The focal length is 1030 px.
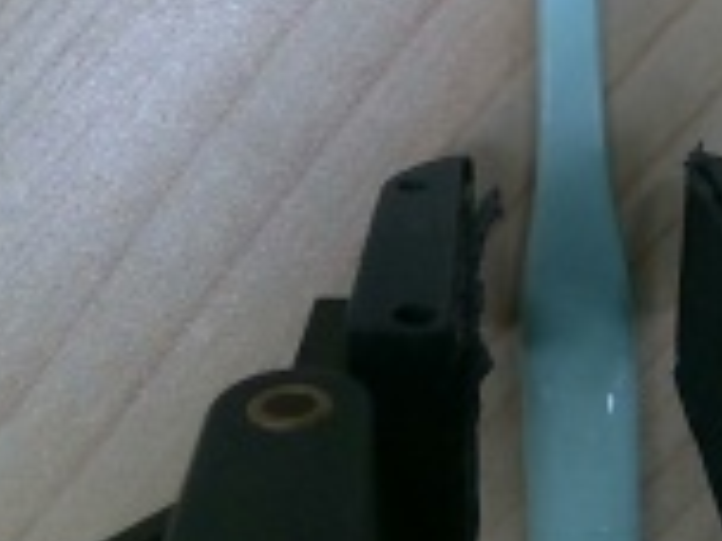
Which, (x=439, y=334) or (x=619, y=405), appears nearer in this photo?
(x=439, y=334)

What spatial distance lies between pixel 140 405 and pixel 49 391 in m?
0.01

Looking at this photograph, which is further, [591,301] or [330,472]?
[591,301]

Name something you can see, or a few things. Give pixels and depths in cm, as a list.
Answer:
- toothbrush [572, 45]: 10.3 cm

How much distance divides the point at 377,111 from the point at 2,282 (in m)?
0.05

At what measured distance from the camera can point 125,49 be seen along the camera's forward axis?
0.368 feet

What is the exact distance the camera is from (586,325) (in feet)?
0.35

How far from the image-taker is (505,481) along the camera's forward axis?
0.402 feet

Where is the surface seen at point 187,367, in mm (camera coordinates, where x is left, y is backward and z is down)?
(19, -123, 11)

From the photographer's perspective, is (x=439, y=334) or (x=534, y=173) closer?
(x=439, y=334)

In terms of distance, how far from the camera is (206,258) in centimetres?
11.8

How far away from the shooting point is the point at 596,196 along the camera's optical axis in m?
0.11

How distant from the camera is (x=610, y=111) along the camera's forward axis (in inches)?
4.23

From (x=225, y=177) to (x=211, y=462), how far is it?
2.10 inches

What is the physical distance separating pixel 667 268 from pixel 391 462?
51 millimetres

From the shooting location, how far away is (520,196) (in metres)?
0.11

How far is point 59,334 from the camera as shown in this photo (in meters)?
0.12

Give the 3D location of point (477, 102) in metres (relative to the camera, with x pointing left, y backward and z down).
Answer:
(-0.013, -0.109, -0.018)
